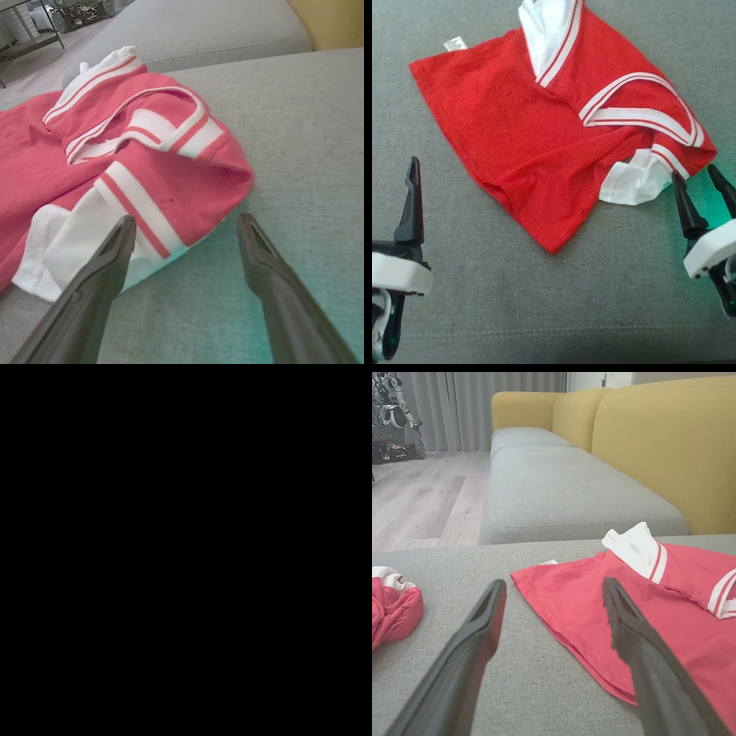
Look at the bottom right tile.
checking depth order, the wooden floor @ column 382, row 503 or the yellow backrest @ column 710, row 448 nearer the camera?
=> The yellow backrest, by the look of it.
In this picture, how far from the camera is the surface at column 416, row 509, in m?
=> It's about 1.543 meters away.
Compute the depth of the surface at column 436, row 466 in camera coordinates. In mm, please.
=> 2589 millimeters from the camera.
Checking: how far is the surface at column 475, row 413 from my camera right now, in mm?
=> That's 3242 millimeters.
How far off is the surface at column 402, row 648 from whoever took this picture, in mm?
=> 238 millimeters from the camera.
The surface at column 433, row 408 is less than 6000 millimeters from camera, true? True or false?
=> true
